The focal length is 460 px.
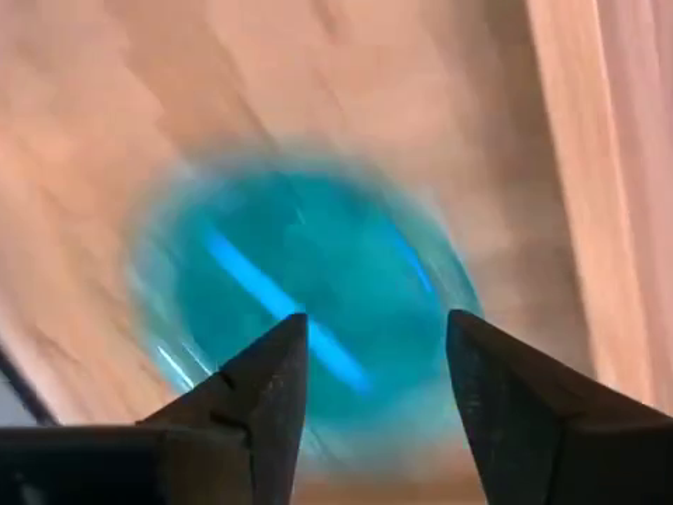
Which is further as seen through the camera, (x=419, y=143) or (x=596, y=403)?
(x=419, y=143)

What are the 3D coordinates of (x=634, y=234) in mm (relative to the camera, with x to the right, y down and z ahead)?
(105, -6, 159)

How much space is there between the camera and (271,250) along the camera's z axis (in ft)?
0.653

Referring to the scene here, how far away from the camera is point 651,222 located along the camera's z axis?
0.156 m

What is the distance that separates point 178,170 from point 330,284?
0.081m

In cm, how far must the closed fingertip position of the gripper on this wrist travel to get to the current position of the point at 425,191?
7.8

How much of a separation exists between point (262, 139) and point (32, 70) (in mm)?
108

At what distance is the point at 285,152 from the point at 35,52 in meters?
0.116

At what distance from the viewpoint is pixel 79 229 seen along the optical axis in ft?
0.735

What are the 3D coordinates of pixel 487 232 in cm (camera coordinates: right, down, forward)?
(5.7, -0.8, 17.1)

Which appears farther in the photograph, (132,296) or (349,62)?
(132,296)

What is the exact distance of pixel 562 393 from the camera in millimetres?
66

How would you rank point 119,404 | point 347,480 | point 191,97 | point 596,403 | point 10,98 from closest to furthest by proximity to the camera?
point 596,403 < point 191,97 < point 10,98 < point 347,480 < point 119,404

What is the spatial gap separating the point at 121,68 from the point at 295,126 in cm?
7.7

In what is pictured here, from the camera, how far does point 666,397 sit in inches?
7.06

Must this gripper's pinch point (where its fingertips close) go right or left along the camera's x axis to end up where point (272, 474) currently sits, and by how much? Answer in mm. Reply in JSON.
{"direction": "left", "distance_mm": 20}

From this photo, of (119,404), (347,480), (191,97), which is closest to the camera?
(191,97)

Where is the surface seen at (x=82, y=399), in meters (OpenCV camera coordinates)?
(-0.158, 0.091, 0.279)

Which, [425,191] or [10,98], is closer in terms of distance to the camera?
[425,191]

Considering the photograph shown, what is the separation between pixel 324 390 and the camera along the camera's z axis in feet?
0.725

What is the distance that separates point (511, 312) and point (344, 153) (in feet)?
0.298

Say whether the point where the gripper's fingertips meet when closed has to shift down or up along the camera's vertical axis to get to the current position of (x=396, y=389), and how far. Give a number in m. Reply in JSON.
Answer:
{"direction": "down", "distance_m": 0.044}

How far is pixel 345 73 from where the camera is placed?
16.2 cm

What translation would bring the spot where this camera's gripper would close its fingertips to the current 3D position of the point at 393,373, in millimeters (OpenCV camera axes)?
(15, 36, 98)

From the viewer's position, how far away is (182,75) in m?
0.178

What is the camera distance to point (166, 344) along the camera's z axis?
239 millimetres

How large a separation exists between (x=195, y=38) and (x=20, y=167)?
0.117 m
